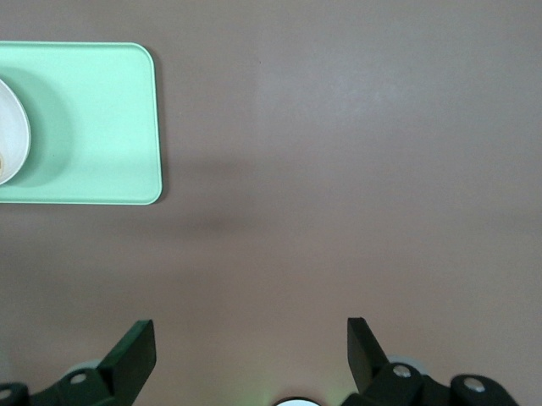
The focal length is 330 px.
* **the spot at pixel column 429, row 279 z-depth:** 24.0 inches.
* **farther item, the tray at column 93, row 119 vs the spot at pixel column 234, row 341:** The spot at pixel column 234, row 341.
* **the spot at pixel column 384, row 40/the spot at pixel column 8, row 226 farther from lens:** The spot at pixel column 8, row 226.
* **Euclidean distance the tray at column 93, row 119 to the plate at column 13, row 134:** 5.7 inches.
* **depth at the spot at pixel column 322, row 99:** 21.2 inches.
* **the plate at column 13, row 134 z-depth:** 22.0 inches.
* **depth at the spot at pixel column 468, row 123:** 21.3 inches.
